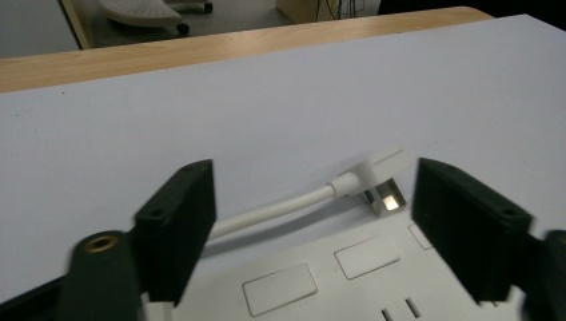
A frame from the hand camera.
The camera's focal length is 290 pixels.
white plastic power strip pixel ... (347, 281)
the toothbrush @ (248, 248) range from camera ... Not in the image
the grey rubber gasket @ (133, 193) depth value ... Can't see any grey rubber gasket
